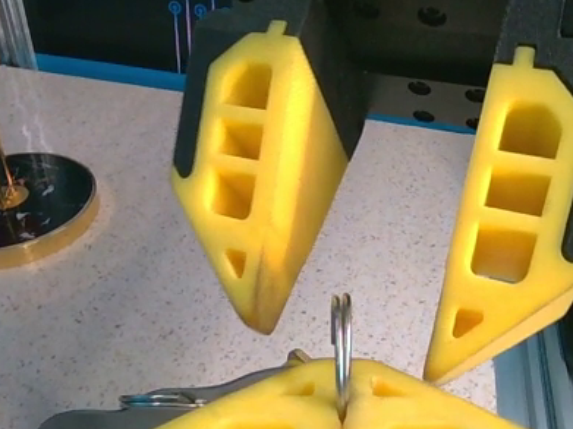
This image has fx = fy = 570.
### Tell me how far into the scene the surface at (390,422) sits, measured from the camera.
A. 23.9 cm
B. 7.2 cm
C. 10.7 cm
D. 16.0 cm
B

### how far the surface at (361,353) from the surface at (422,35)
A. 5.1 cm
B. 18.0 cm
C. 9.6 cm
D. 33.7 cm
D

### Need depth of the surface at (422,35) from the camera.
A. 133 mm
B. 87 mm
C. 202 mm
A

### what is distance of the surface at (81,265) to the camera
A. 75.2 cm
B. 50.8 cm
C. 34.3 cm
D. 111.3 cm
B

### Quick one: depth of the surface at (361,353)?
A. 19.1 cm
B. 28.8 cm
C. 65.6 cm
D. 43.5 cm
D

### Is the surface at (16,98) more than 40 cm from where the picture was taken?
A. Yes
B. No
A

